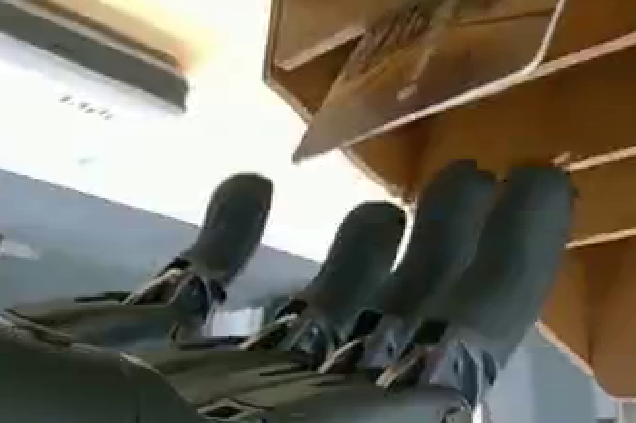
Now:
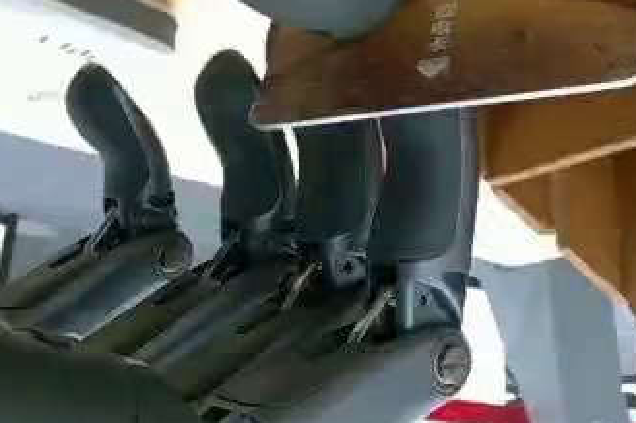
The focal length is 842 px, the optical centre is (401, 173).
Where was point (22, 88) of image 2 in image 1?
[39, 138]
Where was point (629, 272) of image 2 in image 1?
[594, 344]
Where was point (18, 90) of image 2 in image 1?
[35, 140]
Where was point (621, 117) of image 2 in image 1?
[589, 215]
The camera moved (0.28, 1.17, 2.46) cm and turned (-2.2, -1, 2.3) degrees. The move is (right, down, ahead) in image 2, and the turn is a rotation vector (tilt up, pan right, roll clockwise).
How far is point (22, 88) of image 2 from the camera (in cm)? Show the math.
Same point in image 1: (39, 138)
Lens distortion: small
Without the rotation = (39, 138) rotated by (2.2, 1, -2.3) degrees = (54, 120)
Parallax in x = 54 - 22 = 32 px
Pixels from centre = 54 - 401 = -347 px
Depth = (focal length · move right - pixels from centre · move ahead) / parallax = (842 · 0.28 - (-347) · 2.46) / 32 = (235.76 - (-853.62)) / 32 = 1089.38 / 32 = 34.0 cm
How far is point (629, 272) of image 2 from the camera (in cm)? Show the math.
Same point in image 1: (594, 344)
Lens distortion: small
Without the rotation = (594, 344) rotated by (2.2, 1, -2.3) degrees = (614, 303)
Parallax in y = 303 - 272 = 31 px
Pixels from centre = 303 - 173 = 130 px
Depth = (focal length · move down - pixels from centre · move ahead) / parallax = (842 · 1.17 - 130 · 2.46) / 31 = (985.14 - 319.8) / 31 = 665.34 / 31 = 21.5 cm
